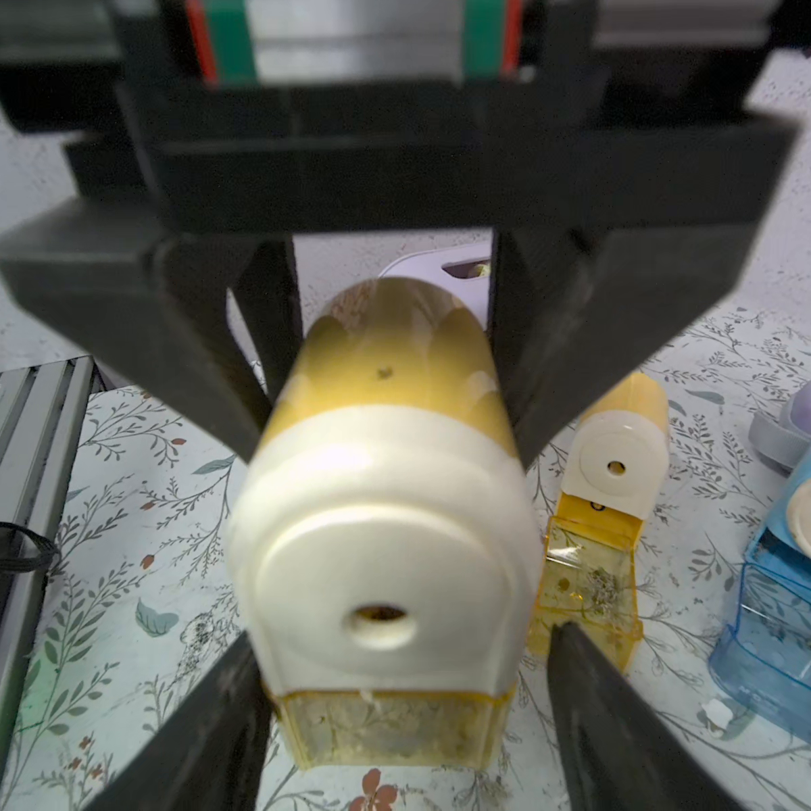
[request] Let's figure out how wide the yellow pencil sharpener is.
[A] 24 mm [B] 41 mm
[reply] [B] 41 mm
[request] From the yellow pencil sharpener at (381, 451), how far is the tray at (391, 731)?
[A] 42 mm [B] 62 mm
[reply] [B] 62 mm
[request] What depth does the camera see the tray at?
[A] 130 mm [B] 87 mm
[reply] [B] 87 mm
